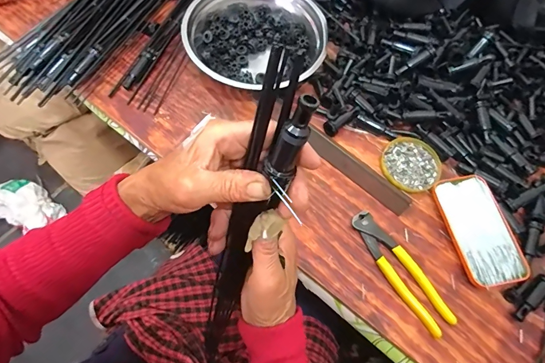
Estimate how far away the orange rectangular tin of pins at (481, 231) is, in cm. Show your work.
Opposite edges: (453, 178), (505, 285)
Physical span across the view ~ 15.8 cm
Apparent span = sqrt((505 - 453)**2 + (285 - 178)**2) = 119 px
Focal length ~ 350 px
Distance = focal length * physical span / apparent span = 350 * 15.8 / 119 = 46.5 cm
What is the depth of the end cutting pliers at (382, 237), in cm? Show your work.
Opposite edges: (352, 216), (442, 333)
Physical span across the view ~ 18.6 cm
Apparent span = sqrt((442 - 352)**2 + (333 - 216)**2) = 148 px
Distance = focal length * physical span / apparent span = 350 * 18.6 / 148 = 44.0 cm
